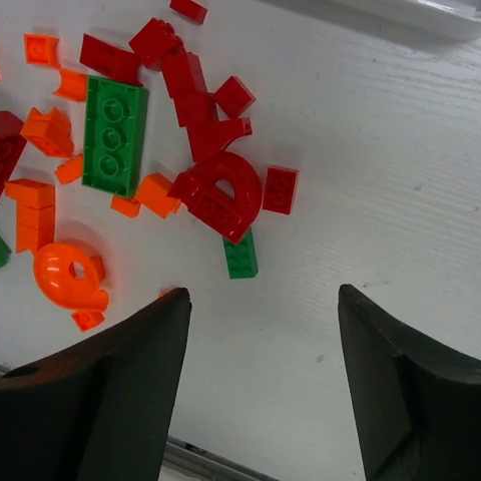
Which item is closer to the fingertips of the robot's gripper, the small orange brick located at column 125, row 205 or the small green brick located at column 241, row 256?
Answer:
the small green brick
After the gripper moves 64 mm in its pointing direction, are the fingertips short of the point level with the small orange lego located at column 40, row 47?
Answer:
yes
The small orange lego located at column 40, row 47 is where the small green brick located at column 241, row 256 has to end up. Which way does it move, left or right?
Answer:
left
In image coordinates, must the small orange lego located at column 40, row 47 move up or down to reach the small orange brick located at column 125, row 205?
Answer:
down
